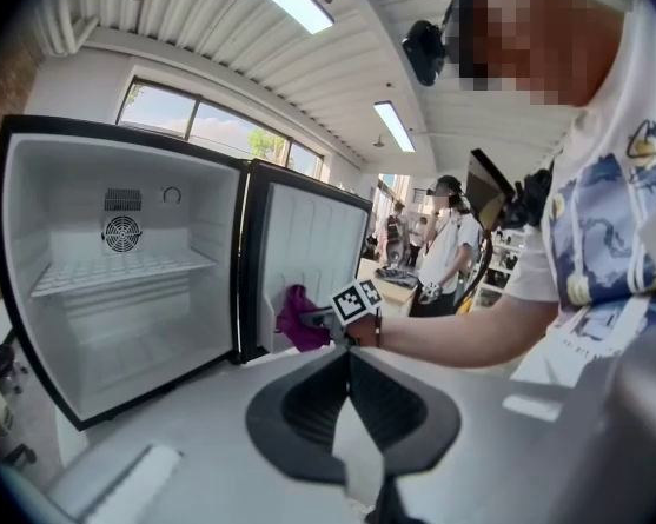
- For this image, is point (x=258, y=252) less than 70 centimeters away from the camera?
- Yes.
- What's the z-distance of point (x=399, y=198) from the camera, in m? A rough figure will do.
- 3.86 meters.
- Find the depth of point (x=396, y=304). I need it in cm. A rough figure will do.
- 101 centimeters.
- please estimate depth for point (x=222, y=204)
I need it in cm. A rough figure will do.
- 32 centimeters.
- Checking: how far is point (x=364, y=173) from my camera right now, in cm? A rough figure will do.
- 405 centimeters.
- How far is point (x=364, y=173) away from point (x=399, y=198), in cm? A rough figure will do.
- 107 centimeters.
